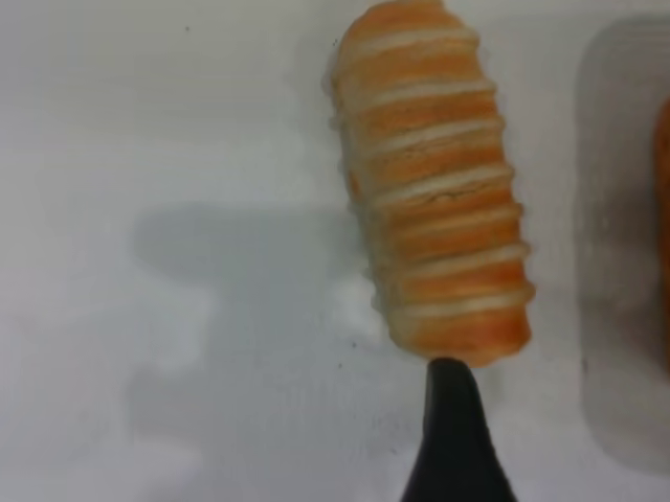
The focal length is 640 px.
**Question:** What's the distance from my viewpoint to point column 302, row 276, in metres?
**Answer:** Around 0.270 metres.

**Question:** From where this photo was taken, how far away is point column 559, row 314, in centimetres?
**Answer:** Looks like 28.5 centimetres.

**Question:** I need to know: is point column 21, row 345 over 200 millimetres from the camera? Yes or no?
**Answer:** yes

